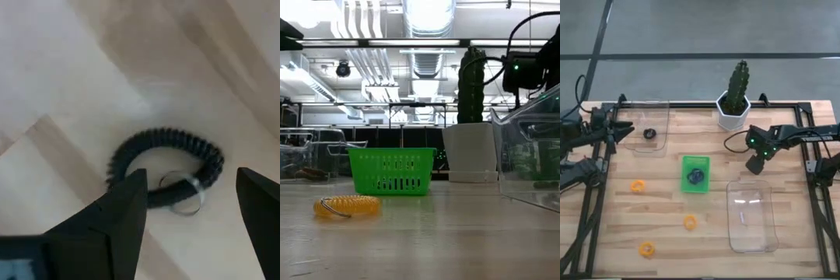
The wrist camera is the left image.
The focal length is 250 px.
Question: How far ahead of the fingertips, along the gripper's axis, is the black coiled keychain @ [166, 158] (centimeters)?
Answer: The black coiled keychain @ [166, 158] is 1.9 cm ahead.

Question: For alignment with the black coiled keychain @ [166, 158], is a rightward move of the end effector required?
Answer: nope

